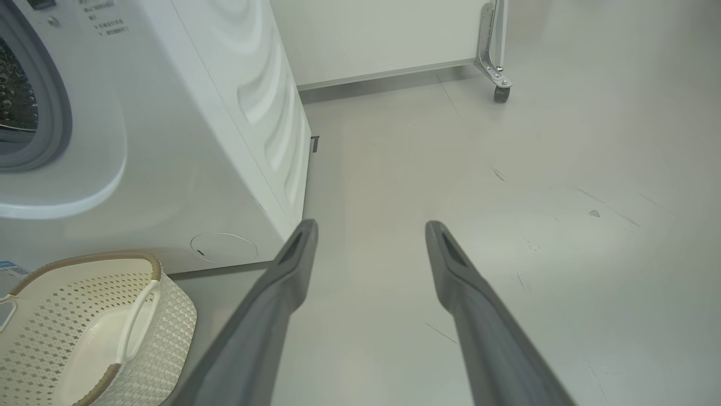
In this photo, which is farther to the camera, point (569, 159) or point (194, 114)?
point (569, 159)

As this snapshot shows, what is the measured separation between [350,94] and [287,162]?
52.5 cm

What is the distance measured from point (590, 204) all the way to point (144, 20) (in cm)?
71.3

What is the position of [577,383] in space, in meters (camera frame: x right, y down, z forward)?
(0.285, 0.237, 0.345)

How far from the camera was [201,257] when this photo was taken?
0.48 m

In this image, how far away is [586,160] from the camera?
603 millimetres

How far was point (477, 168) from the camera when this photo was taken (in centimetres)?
63.5

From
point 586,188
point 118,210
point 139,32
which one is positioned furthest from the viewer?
point 586,188

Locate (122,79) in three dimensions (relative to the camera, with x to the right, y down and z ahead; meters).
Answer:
(-0.222, -0.114, 0.254)

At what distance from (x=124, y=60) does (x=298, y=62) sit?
0.64 metres

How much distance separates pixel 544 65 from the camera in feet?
3.00

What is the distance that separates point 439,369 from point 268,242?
319 mm

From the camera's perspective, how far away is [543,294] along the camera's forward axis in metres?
0.43

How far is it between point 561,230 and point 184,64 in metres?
0.62

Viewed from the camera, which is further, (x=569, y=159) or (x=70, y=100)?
(x=569, y=159)

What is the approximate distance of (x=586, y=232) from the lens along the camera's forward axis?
0.49m

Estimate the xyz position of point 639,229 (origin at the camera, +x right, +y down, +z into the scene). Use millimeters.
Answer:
(502, 51, 475)

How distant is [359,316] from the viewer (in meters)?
0.45

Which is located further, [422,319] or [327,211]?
[327,211]

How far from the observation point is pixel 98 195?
0.36 m

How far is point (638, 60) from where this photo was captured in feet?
2.85

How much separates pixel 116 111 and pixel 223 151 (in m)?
0.11

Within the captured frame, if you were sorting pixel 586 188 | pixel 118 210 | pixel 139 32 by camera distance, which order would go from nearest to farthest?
1. pixel 139 32
2. pixel 118 210
3. pixel 586 188
